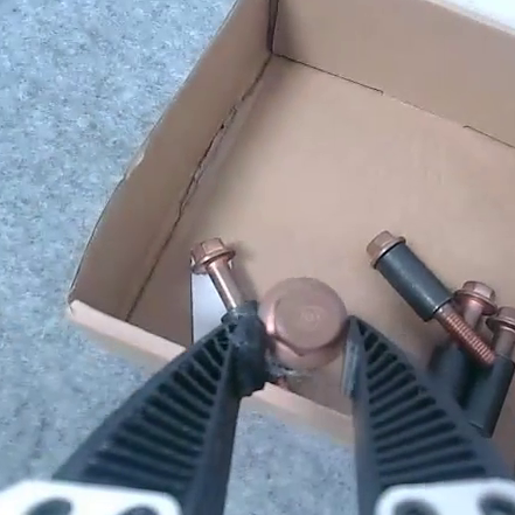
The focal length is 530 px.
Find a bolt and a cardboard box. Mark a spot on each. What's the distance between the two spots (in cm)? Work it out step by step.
Bolt: pixel (210, 255), depth: about 23.8 cm
Cardboard box: pixel (350, 106), depth: about 29.7 cm
Difference across the image: about 10.6 cm
Depth difference = 29.7 - 23.8 = 5.9 cm
Total distance = sqrt(difference across the image^2 + depth difference^2) = sqrt(10.6^2 + 5.9^2) = 12.1 cm
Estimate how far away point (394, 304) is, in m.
0.255
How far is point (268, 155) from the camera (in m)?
0.274
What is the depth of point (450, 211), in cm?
28.3
